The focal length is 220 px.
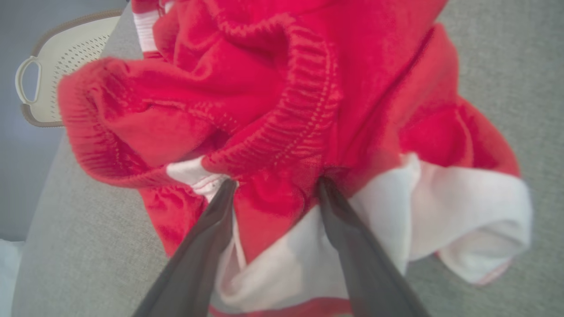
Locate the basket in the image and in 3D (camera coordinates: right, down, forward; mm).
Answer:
(66, 53), at (-529, -286, 500)

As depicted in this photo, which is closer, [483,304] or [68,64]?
[483,304]

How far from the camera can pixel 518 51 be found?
4.07 inches

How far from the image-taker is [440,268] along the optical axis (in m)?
0.092

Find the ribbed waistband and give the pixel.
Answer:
(304, 110)

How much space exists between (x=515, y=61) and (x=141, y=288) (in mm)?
230

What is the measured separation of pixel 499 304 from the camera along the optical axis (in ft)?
0.288

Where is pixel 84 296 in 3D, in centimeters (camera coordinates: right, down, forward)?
(-11.5, 7.5, 12.0)

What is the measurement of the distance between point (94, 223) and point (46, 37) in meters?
0.655

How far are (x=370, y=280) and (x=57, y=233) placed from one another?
7.08 inches

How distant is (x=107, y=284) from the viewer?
0.386 feet

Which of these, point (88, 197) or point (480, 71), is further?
point (88, 197)

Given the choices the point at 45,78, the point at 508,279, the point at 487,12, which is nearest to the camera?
the point at 508,279

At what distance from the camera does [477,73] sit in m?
0.103

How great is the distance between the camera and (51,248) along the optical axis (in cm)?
12.9

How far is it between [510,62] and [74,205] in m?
0.260

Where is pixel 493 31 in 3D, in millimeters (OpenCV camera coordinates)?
(112, -73, 107)

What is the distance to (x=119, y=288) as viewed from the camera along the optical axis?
0.116 m

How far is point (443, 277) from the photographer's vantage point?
0.092 meters
